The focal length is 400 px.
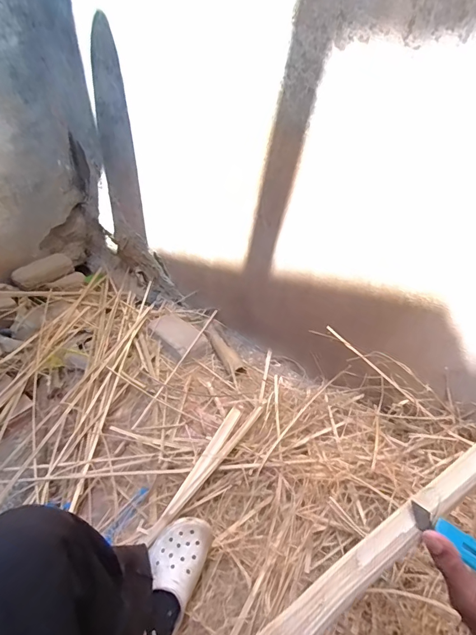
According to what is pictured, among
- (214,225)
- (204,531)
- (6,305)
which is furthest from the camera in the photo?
(214,225)

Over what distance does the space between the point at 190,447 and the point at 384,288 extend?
0.590m

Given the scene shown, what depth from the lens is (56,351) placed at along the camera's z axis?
1249 mm

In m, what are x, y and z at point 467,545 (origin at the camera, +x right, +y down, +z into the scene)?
(0.188, 0.187, 0.330)

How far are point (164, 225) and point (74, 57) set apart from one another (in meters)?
0.545

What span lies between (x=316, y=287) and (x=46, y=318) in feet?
2.982

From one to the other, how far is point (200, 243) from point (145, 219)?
0.262 metres

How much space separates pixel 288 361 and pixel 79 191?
1.038 metres

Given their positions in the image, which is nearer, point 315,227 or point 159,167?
point 315,227

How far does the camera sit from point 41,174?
140.4cm

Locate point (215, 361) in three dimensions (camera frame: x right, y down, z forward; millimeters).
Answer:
(-71, 137, 1258)

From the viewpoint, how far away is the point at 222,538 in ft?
2.730

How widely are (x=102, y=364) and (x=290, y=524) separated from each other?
70.5cm

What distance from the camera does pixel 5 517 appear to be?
43.5 cm

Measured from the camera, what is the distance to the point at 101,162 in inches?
54.67

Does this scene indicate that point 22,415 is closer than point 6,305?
Yes

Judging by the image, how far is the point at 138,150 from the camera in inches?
47.88

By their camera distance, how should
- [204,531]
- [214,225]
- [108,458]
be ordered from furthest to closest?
[214,225]
[108,458]
[204,531]

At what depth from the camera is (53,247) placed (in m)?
1.598

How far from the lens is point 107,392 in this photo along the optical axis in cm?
115.0

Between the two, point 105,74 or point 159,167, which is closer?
point 105,74

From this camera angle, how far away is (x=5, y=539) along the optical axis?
0.419m

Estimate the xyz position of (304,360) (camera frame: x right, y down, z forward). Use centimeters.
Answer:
(19.2, 12.6, 116.5)
